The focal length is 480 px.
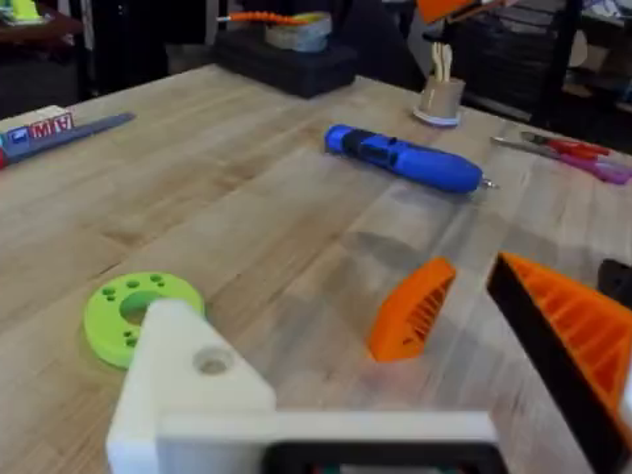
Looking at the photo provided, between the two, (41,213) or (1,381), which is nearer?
(1,381)

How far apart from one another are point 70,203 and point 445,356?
389 mm

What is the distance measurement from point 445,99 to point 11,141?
63.7 centimetres

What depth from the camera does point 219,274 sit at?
427 millimetres

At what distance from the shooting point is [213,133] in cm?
66.7

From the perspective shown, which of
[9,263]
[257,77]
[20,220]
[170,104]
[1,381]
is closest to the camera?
[1,381]

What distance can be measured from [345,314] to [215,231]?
0.16 metres

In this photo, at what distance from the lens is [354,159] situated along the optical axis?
67.0cm

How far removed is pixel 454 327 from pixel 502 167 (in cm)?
37.6

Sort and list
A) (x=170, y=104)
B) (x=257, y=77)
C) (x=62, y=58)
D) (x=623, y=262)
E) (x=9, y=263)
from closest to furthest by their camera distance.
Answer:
1. (x=9, y=263)
2. (x=623, y=262)
3. (x=170, y=104)
4. (x=257, y=77)
5. (x=62, y=58)

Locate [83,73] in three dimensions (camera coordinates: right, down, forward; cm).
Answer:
(-118.5, -83.7, 235.8)

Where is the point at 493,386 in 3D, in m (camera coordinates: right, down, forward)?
(0.134, 0.114, 0.379)

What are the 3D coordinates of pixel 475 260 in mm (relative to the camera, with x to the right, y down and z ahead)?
(166, 24, 517)

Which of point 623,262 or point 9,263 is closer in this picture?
point 9,263

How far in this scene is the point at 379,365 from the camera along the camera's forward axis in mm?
374

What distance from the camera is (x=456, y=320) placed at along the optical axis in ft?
1.42

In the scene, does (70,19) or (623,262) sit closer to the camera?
(623,262)

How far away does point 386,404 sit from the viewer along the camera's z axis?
1.134 ft

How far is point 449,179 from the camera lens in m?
0.61

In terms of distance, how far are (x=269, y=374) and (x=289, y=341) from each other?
0.04m

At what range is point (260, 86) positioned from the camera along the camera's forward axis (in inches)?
33.62

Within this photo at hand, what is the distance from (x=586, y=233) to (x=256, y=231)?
39.7cm

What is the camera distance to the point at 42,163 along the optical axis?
1.739 feet
